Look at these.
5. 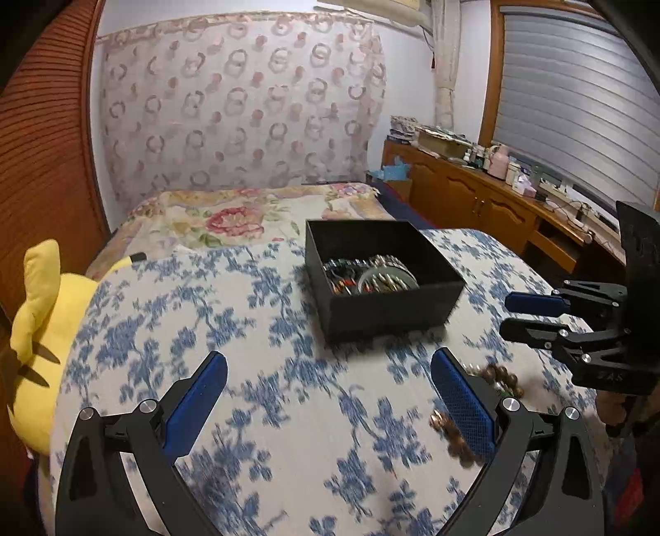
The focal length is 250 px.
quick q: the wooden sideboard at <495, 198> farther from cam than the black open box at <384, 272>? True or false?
True.
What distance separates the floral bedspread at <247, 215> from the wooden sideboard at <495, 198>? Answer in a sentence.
A straight line from the floral bedspread at <247, 215> to the wooden sideboard at <495, 198> would be 135.0 centimetres long.
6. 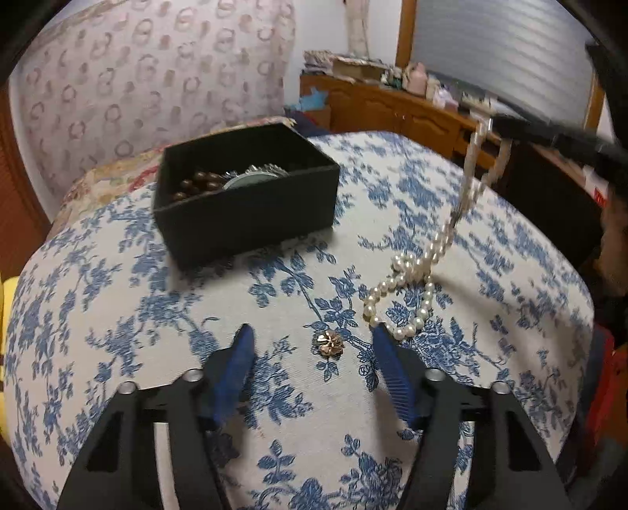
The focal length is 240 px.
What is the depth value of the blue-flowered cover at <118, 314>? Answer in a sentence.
The distance from the camera to the blue-flowered cover at <118, 314> comes out to 13.2 centimetres.
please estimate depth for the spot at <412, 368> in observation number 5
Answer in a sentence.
The estimated depth of the spot at <412, 368> in observation number 5 from the camera is 20.1 centimetres.
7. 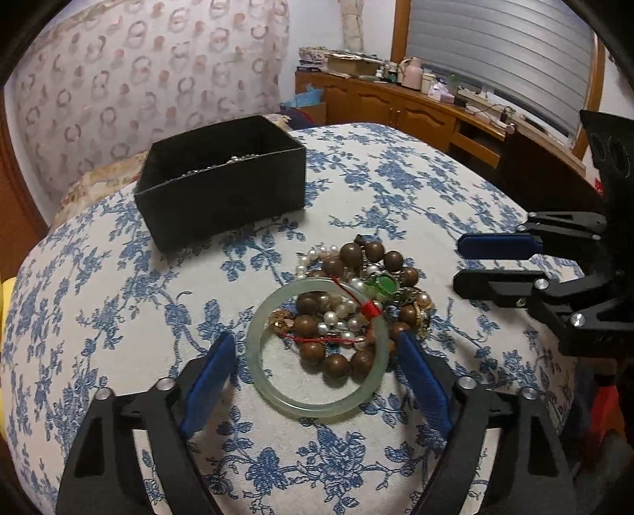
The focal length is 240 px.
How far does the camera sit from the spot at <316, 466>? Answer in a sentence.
Along the camera's viewing axis, the spot at <316, 466> is 8.7 centimetres out.
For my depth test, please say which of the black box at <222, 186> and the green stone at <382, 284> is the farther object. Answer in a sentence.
Out of the black box at <222, 186> and the green stone at <382, 284>, the one further from the camera is the black box.
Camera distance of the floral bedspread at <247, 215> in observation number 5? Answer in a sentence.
From where the picture was taken, the floral bedspread at <247, 215> in observation number 5 is about 105.7 centimetres away.
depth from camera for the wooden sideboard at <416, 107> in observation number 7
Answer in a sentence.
The distance between the lens and the wooden sideboard at <416, 107> in observation number 7 is 107.6 centimetres.
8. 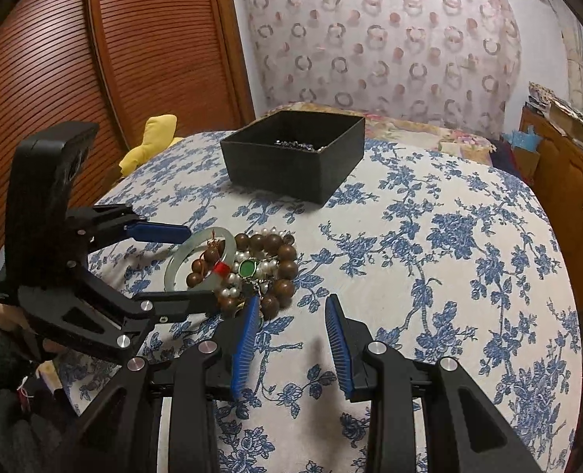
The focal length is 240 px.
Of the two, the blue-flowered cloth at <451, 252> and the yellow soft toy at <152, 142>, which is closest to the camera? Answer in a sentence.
Of the blue-flowered cloth at <451, 252> and the yellow soft toy at <152, 142>, the one in front from the camera's view is the blue-flowered cloth.
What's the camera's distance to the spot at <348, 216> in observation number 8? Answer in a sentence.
Measured from the camera, the spot at <348, 216> in observation number 8 is 22.1 centimetres away.
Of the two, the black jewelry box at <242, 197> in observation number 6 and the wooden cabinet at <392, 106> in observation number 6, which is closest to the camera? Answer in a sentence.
Checking the black jewelry box at <242, 197> in observation number 6 against the wooden cabinet at <392, 106> in observation number 6, the one with less depth is the black jewelry box.
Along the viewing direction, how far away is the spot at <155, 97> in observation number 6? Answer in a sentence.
The depth of the spot at <155, 97> in observation number 6 is 117.0 centimetres.
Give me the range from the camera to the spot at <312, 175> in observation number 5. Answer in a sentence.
Measured from the camera, the spot at <312, 175> in observation number 5 is 205.2 centimetres away.
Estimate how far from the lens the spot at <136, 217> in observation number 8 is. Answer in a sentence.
The range from the camera to the spot at <136, 217> in observation number 8 is 18.0 centimetres.
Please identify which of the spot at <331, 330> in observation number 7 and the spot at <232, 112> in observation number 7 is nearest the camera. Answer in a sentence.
When the spot at <331, 330> in observation number 7 and the spot at <232, 112> in observation number 7 are compared by distance to the camera, the closer is the spot at <331, 330> in observation number 7.
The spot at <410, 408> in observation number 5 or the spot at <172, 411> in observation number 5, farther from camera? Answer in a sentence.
Comparing the spot at <172, 411> in observation number 5 and the spot at <410, 408> in observation number 5, the more distant object is the spot at <410, 408> in observation number 5.
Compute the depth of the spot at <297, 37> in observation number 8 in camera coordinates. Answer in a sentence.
The camera is separated from the spot at <297, 37> in observation number 8 by 156.4 centimetres.
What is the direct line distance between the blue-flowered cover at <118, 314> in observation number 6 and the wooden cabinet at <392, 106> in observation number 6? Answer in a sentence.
Measured point to point, the blue-flowered cover at <118, 314> in observation number 6 and the wooden cabinet at <392, 106> in observation number 6 are 161.9 centimetres apart.
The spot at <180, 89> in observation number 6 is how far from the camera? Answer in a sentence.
The range from the camera to the spot at <180, 89> in observation number 6 is 124.9 centimetres.
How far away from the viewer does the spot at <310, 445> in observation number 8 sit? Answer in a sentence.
The distance from the camera to the spot at <310, 445> in observation number 8 comes out to 9.3 centimetres.
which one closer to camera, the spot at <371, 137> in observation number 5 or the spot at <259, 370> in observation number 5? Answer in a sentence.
Of the spot at <371, 137> in observation number 5 and the spot at <259, 370> in observation number 5, nearest the camera position is the spot at <259, 370> in observation number 5.
